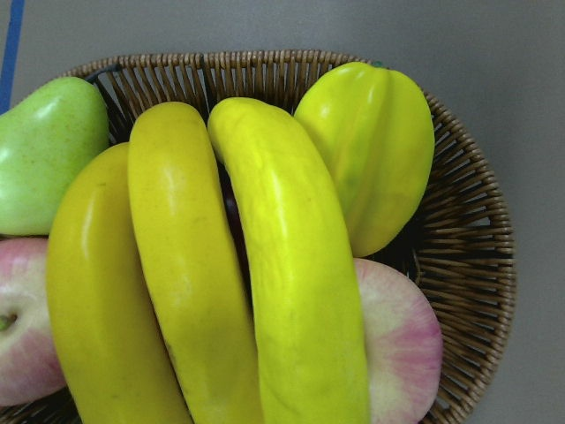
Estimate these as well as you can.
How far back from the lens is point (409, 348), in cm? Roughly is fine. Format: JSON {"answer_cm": 17}
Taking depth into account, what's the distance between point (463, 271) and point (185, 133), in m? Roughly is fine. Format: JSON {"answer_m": 0.16}
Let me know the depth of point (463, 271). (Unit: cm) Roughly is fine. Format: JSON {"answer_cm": 22}
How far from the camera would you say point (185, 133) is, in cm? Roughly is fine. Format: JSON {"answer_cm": 18}
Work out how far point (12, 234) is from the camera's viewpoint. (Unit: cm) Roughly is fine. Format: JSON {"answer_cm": 21}
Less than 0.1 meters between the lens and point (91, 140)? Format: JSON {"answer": false}
